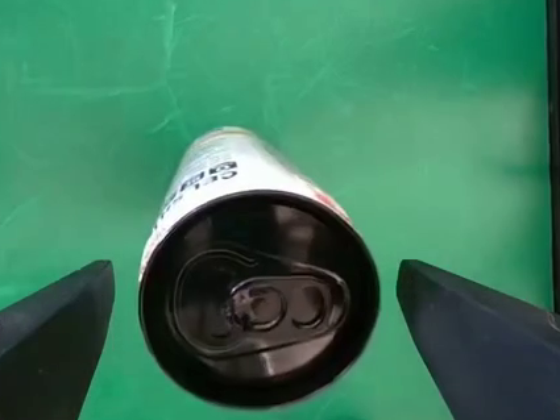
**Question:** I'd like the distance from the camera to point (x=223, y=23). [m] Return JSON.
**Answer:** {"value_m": 0.223}

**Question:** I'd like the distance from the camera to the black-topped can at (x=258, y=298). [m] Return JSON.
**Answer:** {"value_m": 0.094}

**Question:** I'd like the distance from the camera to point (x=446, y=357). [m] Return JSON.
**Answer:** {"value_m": 0.093}

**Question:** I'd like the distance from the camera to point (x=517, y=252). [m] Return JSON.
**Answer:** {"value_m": 0.286}

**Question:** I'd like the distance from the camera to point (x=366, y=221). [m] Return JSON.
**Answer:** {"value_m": 0.265}

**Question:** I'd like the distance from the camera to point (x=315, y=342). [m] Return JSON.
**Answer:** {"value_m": 0.099}

